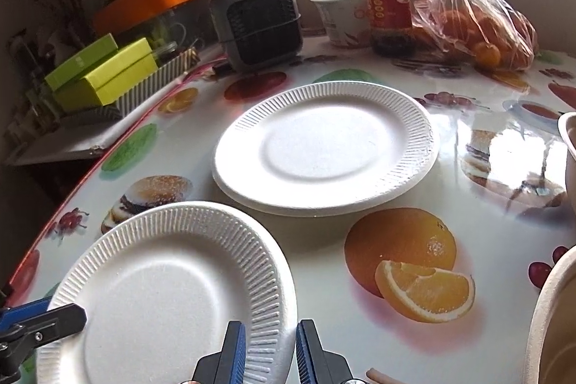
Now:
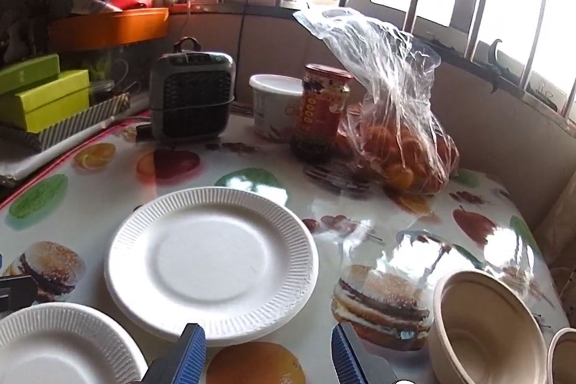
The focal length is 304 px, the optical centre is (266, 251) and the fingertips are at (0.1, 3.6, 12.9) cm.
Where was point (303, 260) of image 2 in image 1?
[421, 124]
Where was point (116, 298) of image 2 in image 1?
[233, 194]
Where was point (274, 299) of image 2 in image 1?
[401, 162]
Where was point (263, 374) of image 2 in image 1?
[408, 241]
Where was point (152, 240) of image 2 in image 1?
[258, 140]
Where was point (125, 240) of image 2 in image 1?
[229, 147]
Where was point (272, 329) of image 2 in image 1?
[407, 187]
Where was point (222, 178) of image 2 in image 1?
[315, 82]
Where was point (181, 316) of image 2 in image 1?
[308, 194]
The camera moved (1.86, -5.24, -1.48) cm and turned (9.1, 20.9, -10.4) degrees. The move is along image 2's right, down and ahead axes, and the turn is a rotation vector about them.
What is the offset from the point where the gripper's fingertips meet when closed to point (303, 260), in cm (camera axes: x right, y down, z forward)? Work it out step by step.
Same point in image 1: (421, 124)
Lens distortion: too large to triangulate
Depth ≈ 24.9 cm
Right of the camera = (x − centre x) × depth / focal length = (303 − 266) × 24.9 / 304 = 3.0 cm
Down from the camera = (y − centre y) × depth / focal length = (260 − 251) × 24.9 / 304 = 0.7 cm
Offset = (right, down, depth) − fingertips = (3.0, 0.7, 24.9) − (0.1, 3.6, 12.9) = (2.9, -2.9, 12.0) cm
Between the fingers? no
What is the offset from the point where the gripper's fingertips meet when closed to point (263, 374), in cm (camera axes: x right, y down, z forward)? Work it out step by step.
Same point in image 1: (408, 241)
Lens distortion: too large to triangulate
Depth ≈ 19.1 cm
Right of the camera ≈ -0.2 cm
Down from the camera ≈ 8.2 cm
Offset = (right, down, depth) − fingertips = (-0.2, 8.2, 19.1) − (0.1, 3.6, 12.9) = (-0.3, 4.6, 6.2) cm
Between the fingers? no
